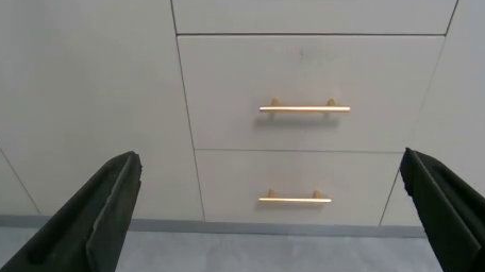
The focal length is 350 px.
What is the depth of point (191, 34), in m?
0.532
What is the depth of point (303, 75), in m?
0.576
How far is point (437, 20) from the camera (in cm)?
50.1
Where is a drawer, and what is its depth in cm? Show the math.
Position in the image: (366, 71)
Edges: (186, 94), (423, 94)
Apparent size = 423 - 186 = 237 px
Physical size ~ 40.9 cm
Distance = focal length * physical size / apparent size = 350 * 40.9 / 237 = 60.4 cm
